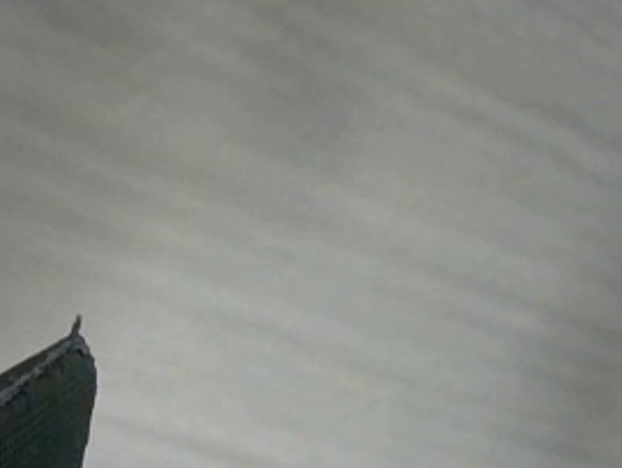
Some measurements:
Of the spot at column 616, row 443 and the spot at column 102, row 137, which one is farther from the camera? The spot at column 616, row 443
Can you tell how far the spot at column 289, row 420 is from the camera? 12.6 inches
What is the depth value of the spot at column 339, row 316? 12.4 inches
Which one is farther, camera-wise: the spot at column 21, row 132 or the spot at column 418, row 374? The spot at column 418, row 374
